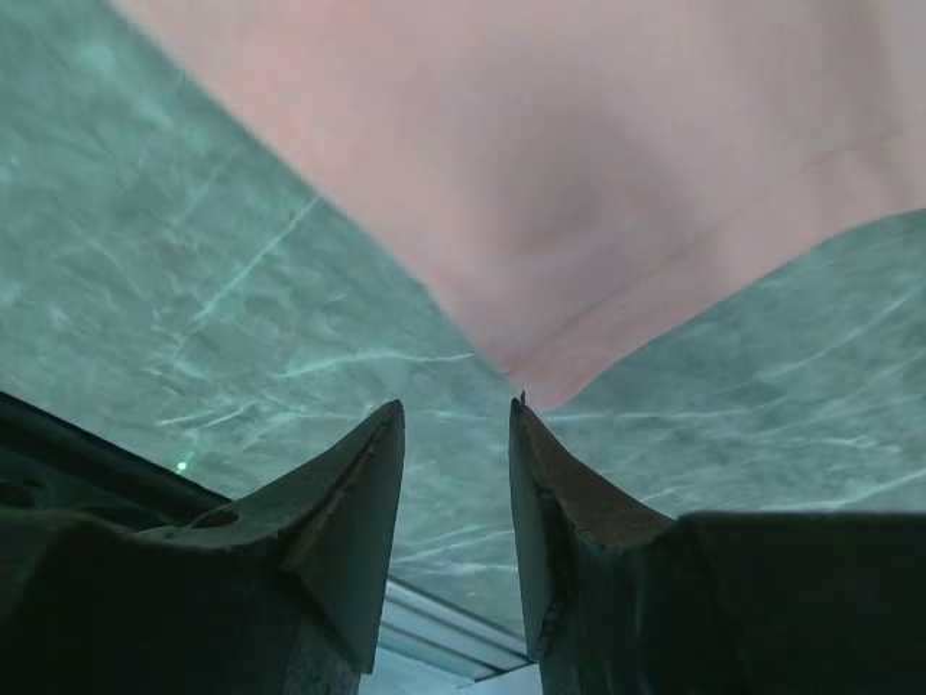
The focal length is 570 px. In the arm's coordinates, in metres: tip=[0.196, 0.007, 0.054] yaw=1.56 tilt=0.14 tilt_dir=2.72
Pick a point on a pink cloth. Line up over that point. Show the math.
Pink cloth: pixel (586, 170)
Spot straight below the gripper: (451, 302)
Error right in the picture ~ 0.039 m
Error up in the picture ~ 0.044 m
Picture right, in the arm's axes = (cos(yaw), sin(yaw)) = (cos(1.56), sin(1.56)) = (0.011, 1.000)
Picture up, in the arm's axes = (-sin(yaw), cos(yaw)) = (-1.000, 0.011)
Move = error right * picture right + error up * picture up = 0.039 * (0.011, 1.000) + 0.044 * (-1.000, 0.011) = (-0.044, 0.039) m
New position = tip + move = (0.196, 0.007) + (-0.044, 0.039) = (0.152, 0.046) m
Length of the move = sqrt((-0.044)**2 + 0.039**2) = 0.059 m
Lined up before the move (within 0.02 m)? 0.059 >= 0.02, so no
